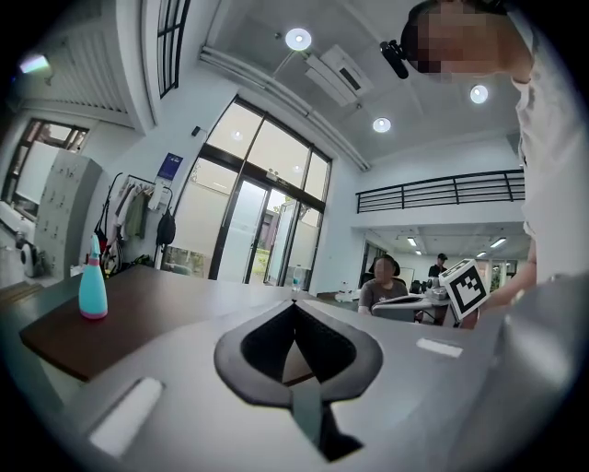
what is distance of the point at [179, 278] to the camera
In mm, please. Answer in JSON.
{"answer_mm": 609}
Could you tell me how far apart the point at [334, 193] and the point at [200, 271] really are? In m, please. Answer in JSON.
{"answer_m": 3.938}
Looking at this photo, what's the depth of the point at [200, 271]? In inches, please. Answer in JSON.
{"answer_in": 90.2}
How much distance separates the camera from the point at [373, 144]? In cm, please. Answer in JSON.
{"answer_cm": 396.7}
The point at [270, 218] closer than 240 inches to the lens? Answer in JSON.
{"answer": true}
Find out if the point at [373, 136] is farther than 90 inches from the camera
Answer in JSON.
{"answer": true}
